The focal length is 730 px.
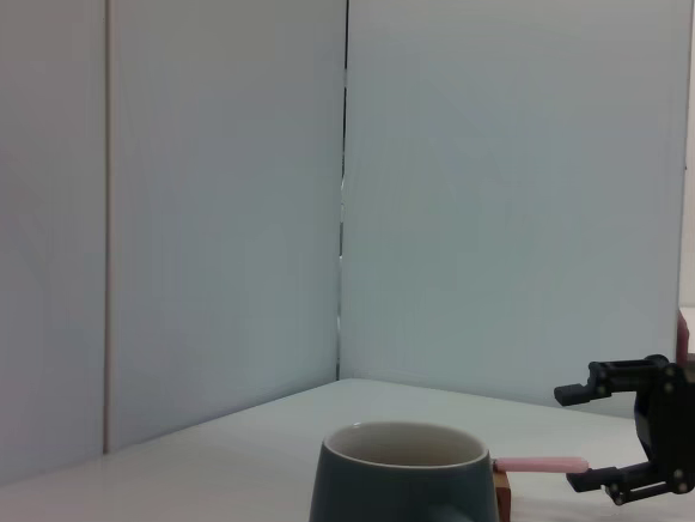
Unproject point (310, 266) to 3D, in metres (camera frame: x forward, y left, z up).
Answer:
(0.891, 0.045, -0.007)

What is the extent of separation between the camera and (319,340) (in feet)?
3.011

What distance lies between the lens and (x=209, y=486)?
1.754ft

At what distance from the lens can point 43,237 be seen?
0.544 meters

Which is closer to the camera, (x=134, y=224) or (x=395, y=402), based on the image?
(x=134, y=224)

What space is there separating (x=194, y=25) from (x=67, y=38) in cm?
15.6

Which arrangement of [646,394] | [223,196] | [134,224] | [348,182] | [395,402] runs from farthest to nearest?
[348,182] > [395,402] > [223,196] > [134,224] > [646,394]

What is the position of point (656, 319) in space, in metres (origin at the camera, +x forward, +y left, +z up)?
(0.789, -0.331, -0.063)

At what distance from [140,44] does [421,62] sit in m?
0.396

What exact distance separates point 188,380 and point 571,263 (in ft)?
1.444

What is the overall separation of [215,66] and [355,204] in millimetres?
300

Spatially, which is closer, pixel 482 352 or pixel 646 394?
pixel 646 394

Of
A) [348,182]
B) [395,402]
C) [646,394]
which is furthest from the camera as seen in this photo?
[348,182]

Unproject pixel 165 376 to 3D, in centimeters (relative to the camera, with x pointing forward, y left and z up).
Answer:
(66.7, 16.6, -10.6)

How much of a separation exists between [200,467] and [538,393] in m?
0.433

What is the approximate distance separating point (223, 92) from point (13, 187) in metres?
0.263

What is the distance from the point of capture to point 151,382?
0.649 metres

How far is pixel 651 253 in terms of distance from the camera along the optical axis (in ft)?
2.590

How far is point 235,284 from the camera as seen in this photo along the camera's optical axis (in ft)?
2.481

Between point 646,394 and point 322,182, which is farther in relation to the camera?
point 322,182

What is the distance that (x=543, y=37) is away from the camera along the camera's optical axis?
839mm

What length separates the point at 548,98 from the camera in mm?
836

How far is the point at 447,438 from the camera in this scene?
35.3cm
